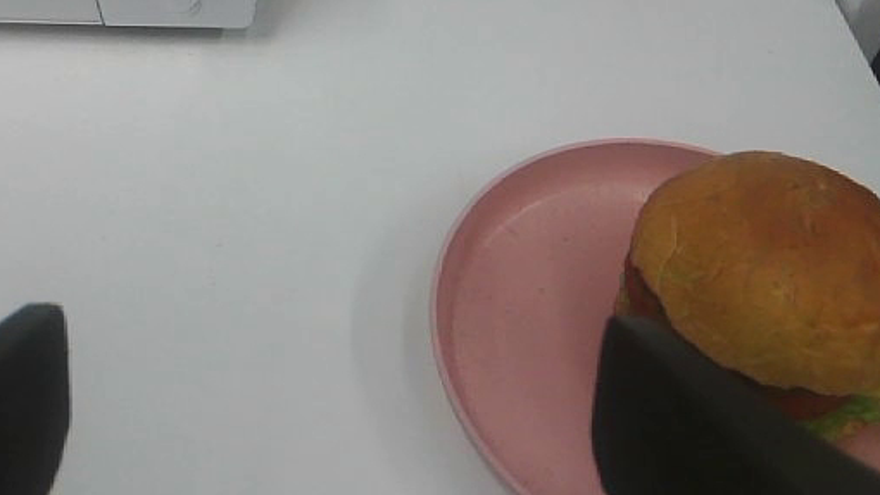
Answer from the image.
Q: lateral offset of the pink plate at pixel (530,314) from the end effector's fingertips. Give it in cm. No need to be exact.
=> 9cm right or so.
How far is the burger at pixel (773,266) beyond where the jaws currently end, along the gripper axis, in cm? No need to be exact.
=> 14cm along the approach axis.
By how much, and which way, is the burger at pixel (773,266) off to the side of the gripper, in cm? No need to be exact.
=> About 14cm right, I think.
